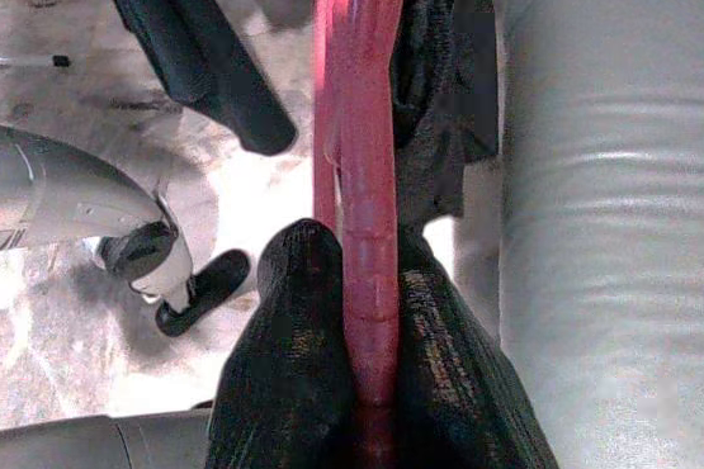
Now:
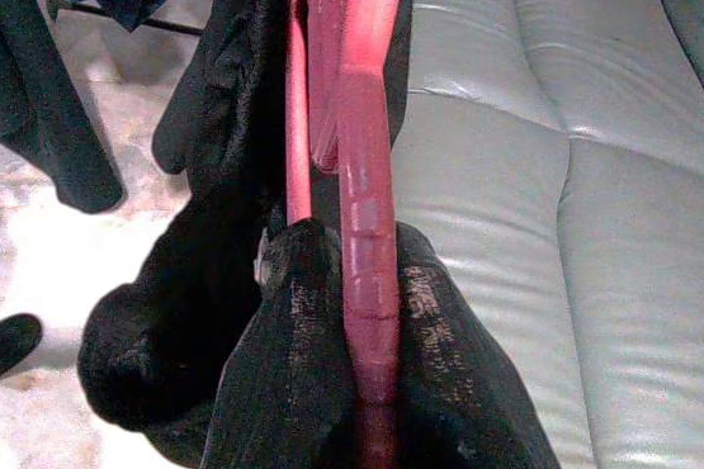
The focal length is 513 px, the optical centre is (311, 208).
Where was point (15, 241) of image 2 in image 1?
[215, 189]
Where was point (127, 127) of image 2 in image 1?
[287, 72]
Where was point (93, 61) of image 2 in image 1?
[248, 16]
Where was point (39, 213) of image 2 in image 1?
[229, 163]
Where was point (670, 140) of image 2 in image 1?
out of view
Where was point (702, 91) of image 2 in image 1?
out of view
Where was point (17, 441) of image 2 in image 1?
hidden
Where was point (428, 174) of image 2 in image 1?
[601, 64]
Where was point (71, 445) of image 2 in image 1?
hidden
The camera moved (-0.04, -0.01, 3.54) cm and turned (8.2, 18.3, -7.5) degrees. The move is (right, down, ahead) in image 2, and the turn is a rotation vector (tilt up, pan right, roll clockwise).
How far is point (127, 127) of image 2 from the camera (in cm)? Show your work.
Same point in image 1: (287, 72)
Lens distortion: small
With the camera's turn undone = (287, 72) rotated by (-8.2, -18.3, 7.5) degrees = (132, 130)
Parallax in x = 132 - 127 = 5 px, too small to triangulate
Depth ≈ 92.6 cm
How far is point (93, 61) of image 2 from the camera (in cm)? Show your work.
Same point in image 1: (248, 16)
Lens distortion: small
With the camera's turn undone = (248, 16) rotated by (-8.2, -18.3, 7.5) degrees = (99, 66)
Parallax in x = 99 - 93 = 6 px, too small to triangulate
Depth ≈ 99.5 cm
